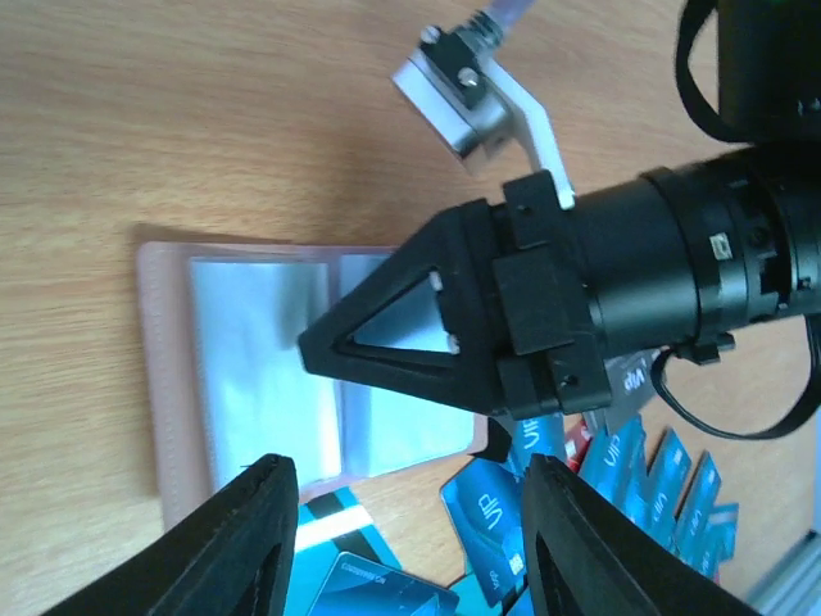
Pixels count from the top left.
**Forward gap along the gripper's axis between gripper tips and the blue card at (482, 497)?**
The blue card at (482, 497): 5 in.

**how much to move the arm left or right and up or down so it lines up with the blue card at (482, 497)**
Needs 2 in right and 6 in down to point at the blue card at (482, 497).

